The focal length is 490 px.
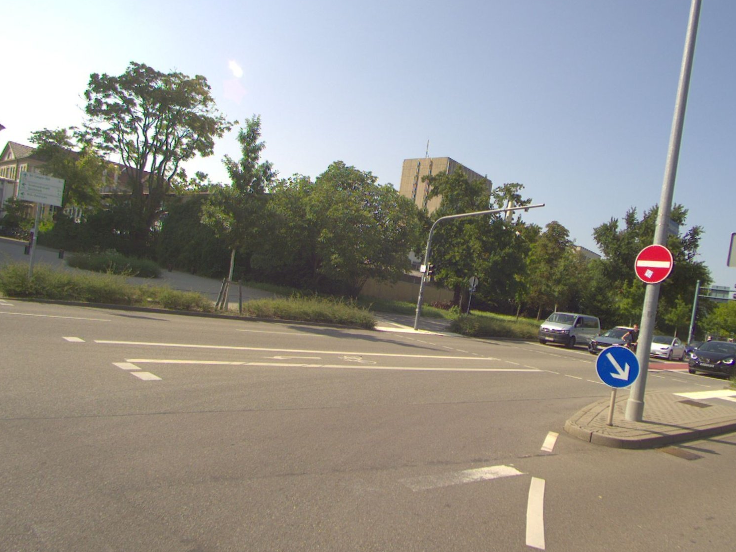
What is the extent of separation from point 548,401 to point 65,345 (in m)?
8.35

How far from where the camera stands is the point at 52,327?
997 centimetres

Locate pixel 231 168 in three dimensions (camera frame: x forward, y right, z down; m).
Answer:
(17.38, -4.70, -3.56)

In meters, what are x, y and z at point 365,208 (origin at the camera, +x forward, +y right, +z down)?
(26.52, -0.10, -3.46)

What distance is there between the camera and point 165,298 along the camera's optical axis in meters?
16.2

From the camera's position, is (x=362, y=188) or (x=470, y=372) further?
(x=362, y=188)

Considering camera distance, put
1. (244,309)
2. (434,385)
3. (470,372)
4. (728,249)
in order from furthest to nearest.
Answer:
1. (244,309)
2. (728,249)
3. (470,372)
4. (434,385)

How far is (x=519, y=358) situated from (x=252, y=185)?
11.2 metres

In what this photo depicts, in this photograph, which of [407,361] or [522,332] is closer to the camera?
[407,361]

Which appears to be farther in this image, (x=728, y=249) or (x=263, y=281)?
(x=263, y=281)

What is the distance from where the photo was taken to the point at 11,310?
11677mm

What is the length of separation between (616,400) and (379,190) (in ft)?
62.8

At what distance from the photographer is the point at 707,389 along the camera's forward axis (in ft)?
47.5

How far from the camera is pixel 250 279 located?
36.2 metres

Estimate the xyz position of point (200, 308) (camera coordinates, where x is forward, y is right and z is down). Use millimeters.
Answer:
(17233, -5755, 1068)

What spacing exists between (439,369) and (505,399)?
3002 millimetres

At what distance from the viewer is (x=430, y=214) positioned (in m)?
39.4

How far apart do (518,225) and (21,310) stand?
36.2 meters

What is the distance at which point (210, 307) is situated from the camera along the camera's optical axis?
16916 millimetres

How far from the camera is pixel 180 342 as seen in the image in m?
10.2

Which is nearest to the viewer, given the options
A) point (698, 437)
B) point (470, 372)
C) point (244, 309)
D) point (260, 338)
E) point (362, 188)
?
point (698, 437)

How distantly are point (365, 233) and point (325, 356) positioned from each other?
1442 centimetres

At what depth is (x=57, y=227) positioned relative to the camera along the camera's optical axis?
45.8m
